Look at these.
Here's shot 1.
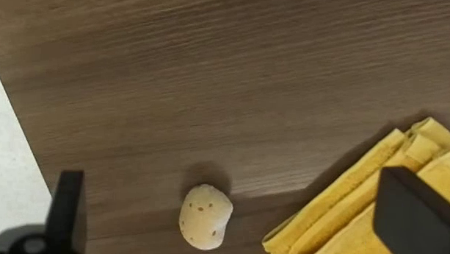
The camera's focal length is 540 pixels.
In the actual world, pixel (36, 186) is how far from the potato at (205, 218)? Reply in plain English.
The 3D distance between pixel (36, 186) and the potato at (205, 218) comes to 105.9 cm.
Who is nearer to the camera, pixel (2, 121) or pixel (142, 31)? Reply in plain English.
Looking at pixel (2, 121) and pixel (142, 31), the camera sits closer to pixel (142, 31).
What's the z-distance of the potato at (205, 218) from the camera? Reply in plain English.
The camera is separated from the potato at (205, 218) by 43.9 cm.
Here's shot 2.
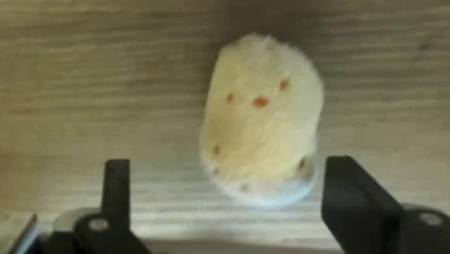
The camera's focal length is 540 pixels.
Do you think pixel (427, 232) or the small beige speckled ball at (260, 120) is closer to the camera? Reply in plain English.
Comparing how far pixel (427, 232) and the small beige speckled ball at (260, 120) are from the camera, the nearer is pixel (427, 232).
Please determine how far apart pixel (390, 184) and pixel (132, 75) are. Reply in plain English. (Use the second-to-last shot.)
Straight-line distance, pixel (390, 184) to pixel (132, 75): 29.9 cm.
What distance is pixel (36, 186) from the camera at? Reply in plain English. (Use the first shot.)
Pixel (36, 186) has a depth from the camera of 137.7 cm.
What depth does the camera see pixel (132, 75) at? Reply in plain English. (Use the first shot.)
The photo places pixel (132, 75) at a depth of 42.9 cm.
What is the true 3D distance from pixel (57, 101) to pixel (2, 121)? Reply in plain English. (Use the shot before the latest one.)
A straight line from pixel (57, 101) to pixel (2, 121) would be 94.8 cm long.
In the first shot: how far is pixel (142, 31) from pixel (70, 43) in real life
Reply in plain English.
The estimated distance from pixel (142, 31) to pixel (70, 43) is 6.0 cm.
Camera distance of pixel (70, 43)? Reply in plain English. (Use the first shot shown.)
The photo places pixel (70, 43) at a depth of 42.0 cm.
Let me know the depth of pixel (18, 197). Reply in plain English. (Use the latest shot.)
In camera coordinates, pixel (18, 197) has a depth of 22.2 cm.
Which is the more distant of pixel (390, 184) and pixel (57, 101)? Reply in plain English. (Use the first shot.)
Between pixel (57, 101) and pixel (390, 184), the one that lies farther from the camera is pixel (57, 101).
